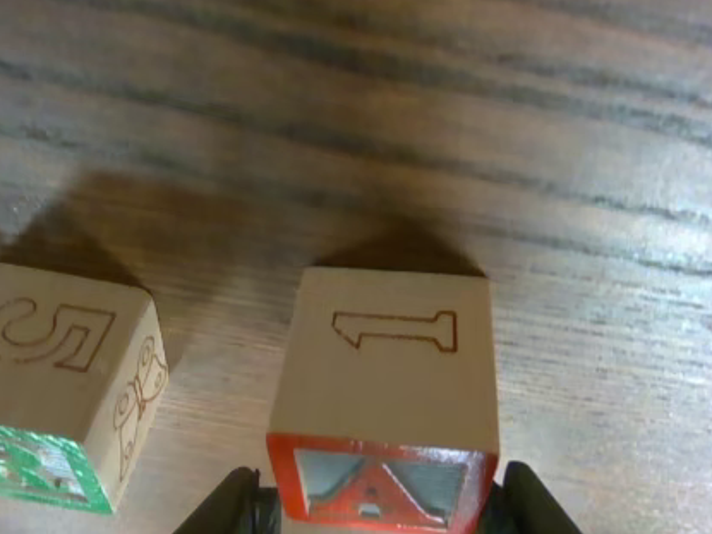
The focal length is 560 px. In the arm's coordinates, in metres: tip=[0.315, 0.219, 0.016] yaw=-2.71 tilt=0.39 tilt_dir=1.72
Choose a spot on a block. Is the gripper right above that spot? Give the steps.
Block: at (385, 445)
Spot straight below the gripper: (342, 500)
Gap right in the image ≈ 0.006 m
Gap up in the image ≈ 0.025 m
Image right, in the arm's axes = (cos(yaw), sin(yaw)) = (cos(-2.71), sin(-2.71)) = (-0.908, -0.418)
Image up, in the arm's axes = (-sin(yaw), cos(yaw)) = (0.418, -0.908)
Move = gap right × image right + gap up × image up = 0.006 × (-0.908, -0.418) + 0.025 × (0.418, -0.908) = (0.005, -0.025) m
Target = tip + move = (0.315, 0.219) + (0.005, -0.025) = (0.320, 0.194) m
Distance to move = √(0.005² + (-0.025)²) = 0.025 m
Lined up (within 0.02 m)? 0.025 ≥ 0.02, so no
